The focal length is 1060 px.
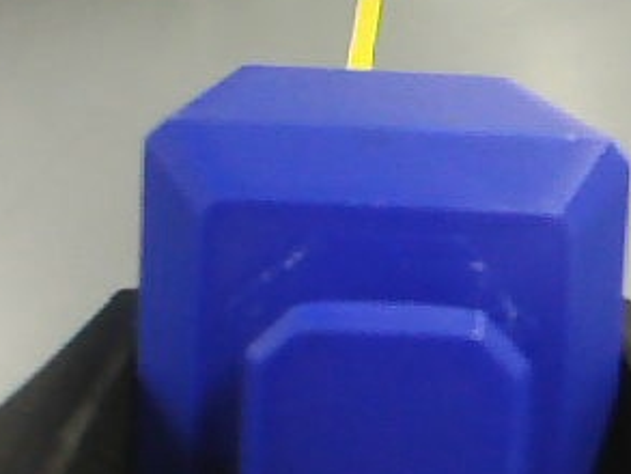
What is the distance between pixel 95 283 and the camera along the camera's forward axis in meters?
1.741

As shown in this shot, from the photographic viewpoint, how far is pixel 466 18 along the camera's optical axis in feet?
8.150

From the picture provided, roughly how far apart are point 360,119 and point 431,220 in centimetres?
2.0

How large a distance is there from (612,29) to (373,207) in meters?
2.476

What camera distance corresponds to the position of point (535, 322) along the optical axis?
0.096m

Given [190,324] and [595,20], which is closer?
[190,324]

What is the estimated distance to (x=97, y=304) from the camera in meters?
1.697

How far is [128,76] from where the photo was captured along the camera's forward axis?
228.6cm

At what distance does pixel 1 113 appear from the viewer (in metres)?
2.174

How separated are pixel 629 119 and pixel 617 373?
209.9cm

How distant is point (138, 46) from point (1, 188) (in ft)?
1.917

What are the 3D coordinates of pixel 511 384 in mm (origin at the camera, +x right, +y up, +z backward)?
(17, -13, -94)

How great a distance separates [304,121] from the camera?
0.112 m

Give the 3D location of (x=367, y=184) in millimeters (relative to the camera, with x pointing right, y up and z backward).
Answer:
(5, 5, -100)

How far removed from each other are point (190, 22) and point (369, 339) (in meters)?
2.470

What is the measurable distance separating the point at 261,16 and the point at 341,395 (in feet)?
8.149

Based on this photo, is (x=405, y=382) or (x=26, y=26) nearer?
(x=405, y=382)

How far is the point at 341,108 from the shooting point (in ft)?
0.384

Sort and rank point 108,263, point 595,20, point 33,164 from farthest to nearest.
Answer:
1. point 595,20
2. point 33,164
3. point 108,263

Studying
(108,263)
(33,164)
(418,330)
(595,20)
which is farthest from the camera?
(595,20)

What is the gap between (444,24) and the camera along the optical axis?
2455 millimetres

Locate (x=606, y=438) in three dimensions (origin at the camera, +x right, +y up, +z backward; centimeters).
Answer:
(2.9, -2.0, -10.7)

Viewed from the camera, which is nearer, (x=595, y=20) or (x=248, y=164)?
(x=248, y=164)
